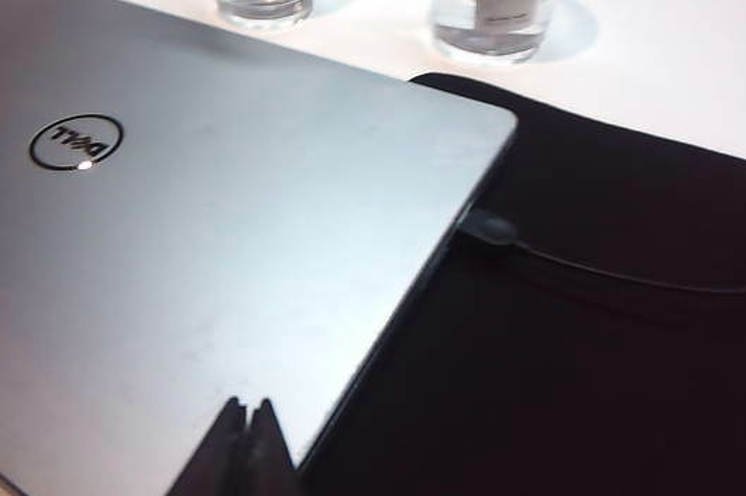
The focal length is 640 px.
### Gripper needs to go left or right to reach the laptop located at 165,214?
left

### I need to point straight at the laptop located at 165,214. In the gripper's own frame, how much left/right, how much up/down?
5.0cm left, 5.9cm down

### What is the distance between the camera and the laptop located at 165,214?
roughly 24.6cm

